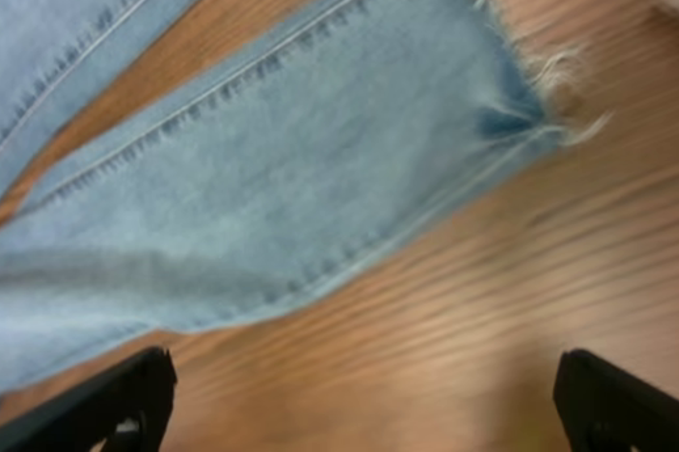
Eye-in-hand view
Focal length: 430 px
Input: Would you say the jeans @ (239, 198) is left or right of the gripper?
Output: left
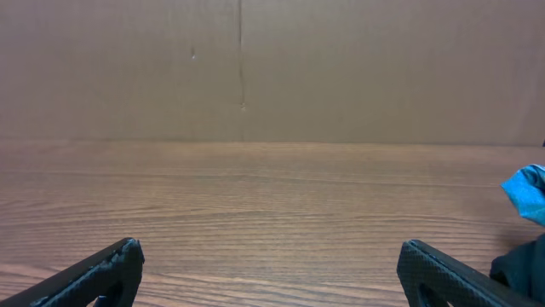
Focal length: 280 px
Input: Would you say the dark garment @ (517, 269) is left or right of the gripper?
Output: right
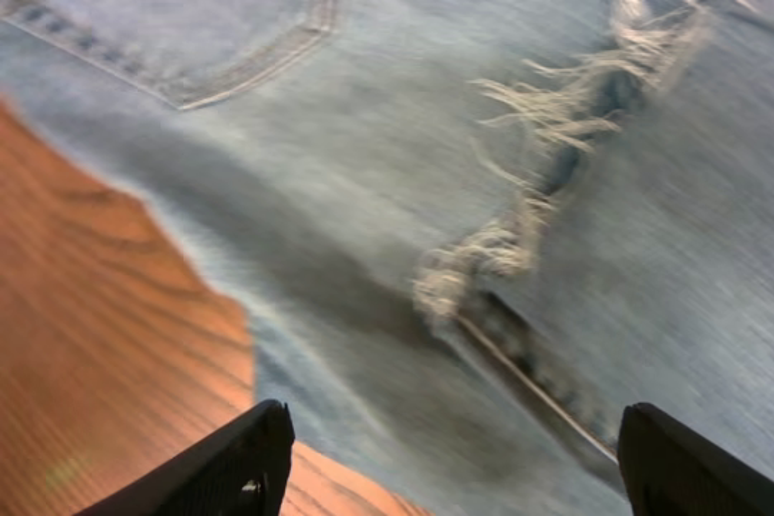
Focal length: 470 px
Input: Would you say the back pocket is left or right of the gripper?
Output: left
